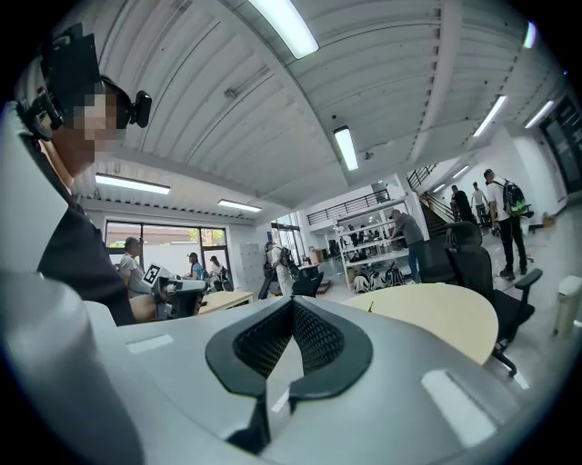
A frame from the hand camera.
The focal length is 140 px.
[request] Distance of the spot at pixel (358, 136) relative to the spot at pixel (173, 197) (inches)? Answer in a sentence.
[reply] The Euclidean distance from the spot at pixel (173, 197) to the spot at pixel (358, 136) measures 158.1 inches.
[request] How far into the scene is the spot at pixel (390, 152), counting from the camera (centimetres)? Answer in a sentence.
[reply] The range from the camera to the spot at pixel (390, 152) is 251.8 centimetres.
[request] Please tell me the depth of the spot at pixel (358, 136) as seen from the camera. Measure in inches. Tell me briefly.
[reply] The depth of the spot at pixel (358, 136) is 78.9 inches.
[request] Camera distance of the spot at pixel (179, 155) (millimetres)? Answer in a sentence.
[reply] The distance from the camera to the spot at pixel (179, 155) is 1554 millimetres.
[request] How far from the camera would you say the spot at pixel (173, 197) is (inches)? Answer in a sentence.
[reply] From the viewpoint of this photo, the spot at pixel (173, 197) is 98.2 inches away.
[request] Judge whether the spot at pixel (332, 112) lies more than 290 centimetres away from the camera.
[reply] No.
